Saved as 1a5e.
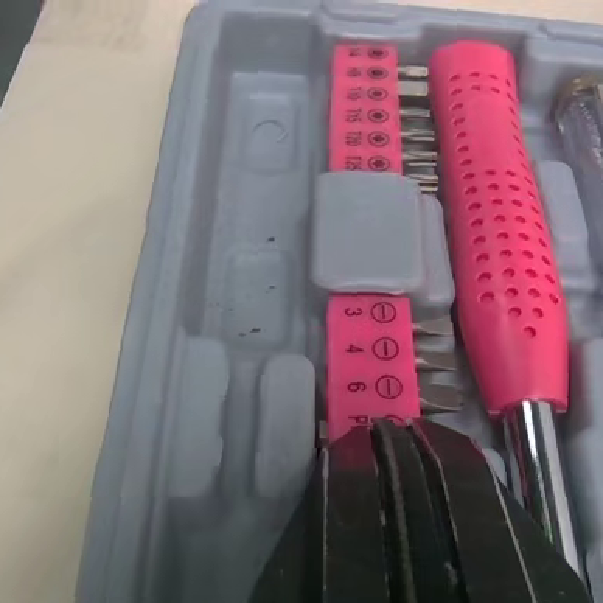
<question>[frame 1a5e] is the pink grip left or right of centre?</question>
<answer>right</answer>
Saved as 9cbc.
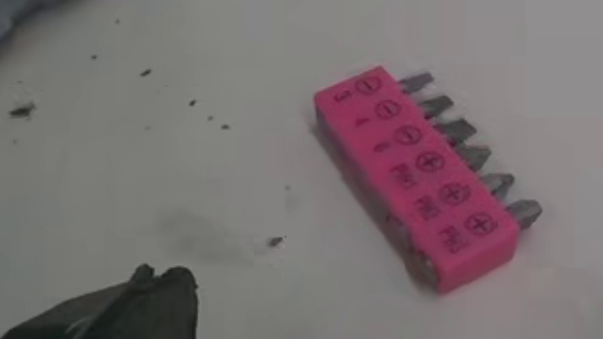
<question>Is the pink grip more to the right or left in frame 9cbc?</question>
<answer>right</answer>
